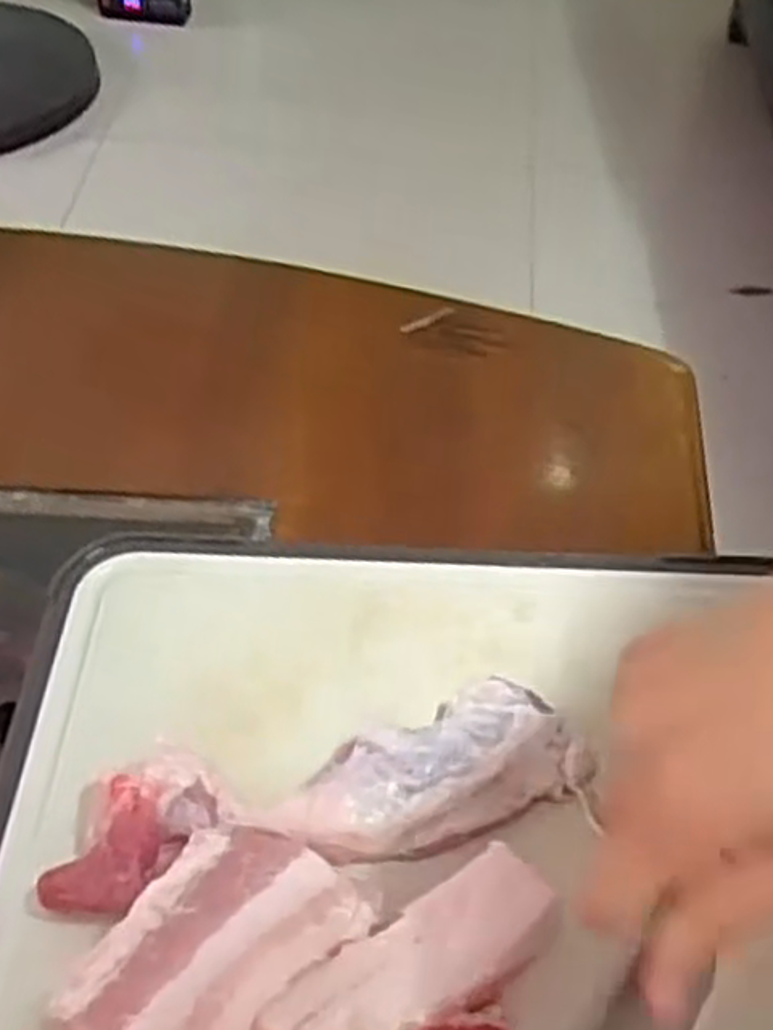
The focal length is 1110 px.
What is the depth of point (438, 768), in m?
0.358
